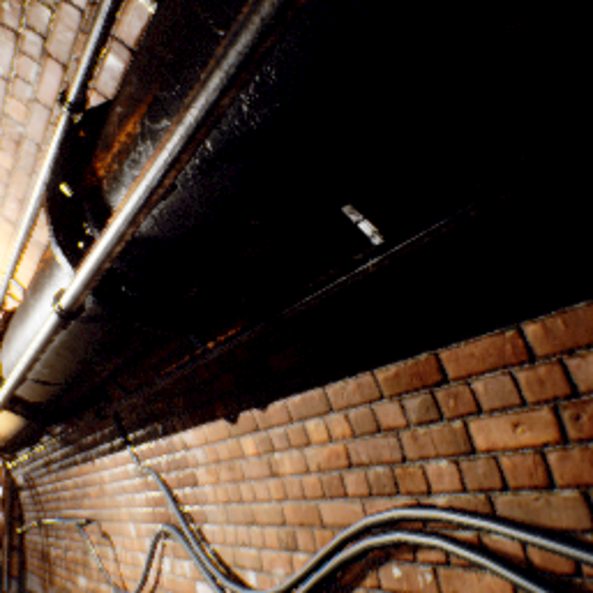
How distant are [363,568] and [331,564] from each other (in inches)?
4.3

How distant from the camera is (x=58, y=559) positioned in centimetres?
789

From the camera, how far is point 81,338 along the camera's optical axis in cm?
214

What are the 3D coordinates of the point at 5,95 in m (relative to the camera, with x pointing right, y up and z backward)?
(-1.11, 0.77, -2.71)

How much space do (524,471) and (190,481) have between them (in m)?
2.46

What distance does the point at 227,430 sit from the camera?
3.34m

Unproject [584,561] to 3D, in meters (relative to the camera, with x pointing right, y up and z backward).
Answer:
(0.58, -0.53, -1.60)

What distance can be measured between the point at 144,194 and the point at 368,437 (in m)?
1.55

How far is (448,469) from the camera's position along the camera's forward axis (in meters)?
2.05

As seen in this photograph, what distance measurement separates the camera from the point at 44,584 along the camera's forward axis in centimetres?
875

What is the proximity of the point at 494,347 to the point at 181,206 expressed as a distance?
2.93ft

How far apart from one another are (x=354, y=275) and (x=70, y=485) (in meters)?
6.19

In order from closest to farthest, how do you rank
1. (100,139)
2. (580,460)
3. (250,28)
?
(250,28), (100,139), (580,460)

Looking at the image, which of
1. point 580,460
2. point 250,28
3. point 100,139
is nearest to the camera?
point 250,28

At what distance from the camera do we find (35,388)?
3.01 meters

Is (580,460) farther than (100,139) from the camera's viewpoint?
Yes

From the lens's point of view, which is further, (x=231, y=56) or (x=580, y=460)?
(x=580, y=460)

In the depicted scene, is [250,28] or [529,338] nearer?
[250,28]

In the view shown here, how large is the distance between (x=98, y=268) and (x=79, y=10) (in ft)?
3.93

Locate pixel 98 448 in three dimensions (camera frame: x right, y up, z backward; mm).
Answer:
(-1496, -1108, -5580)

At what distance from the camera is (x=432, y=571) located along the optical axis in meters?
2.18

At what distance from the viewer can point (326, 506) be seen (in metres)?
2.69

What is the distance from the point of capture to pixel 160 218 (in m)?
1.32
